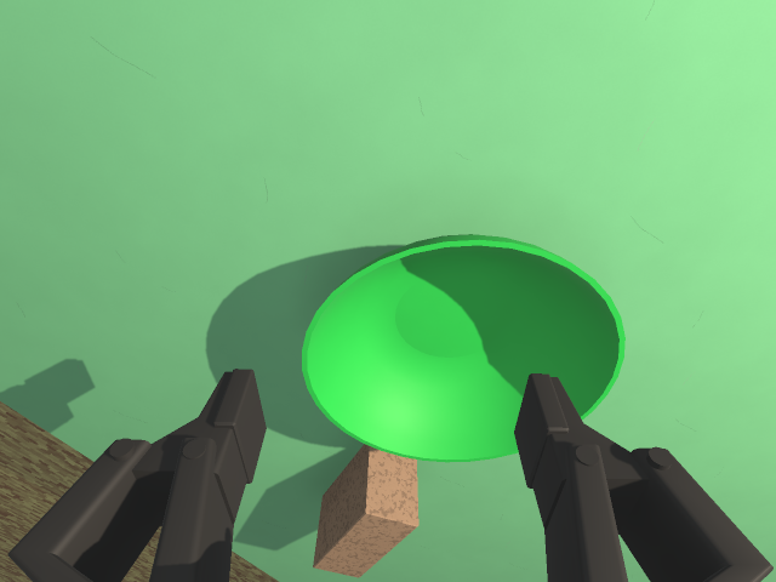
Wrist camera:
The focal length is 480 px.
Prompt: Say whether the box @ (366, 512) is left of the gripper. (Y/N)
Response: Y

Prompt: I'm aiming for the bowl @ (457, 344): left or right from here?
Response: Right

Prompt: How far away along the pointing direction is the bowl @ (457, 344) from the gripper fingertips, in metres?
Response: ~0.152 metres

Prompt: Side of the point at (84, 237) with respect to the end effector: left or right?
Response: Left

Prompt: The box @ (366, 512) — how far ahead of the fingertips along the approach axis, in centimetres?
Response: ~9.7 centimetres

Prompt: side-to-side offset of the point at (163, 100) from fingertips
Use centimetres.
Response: 11.0 centimetres to the left

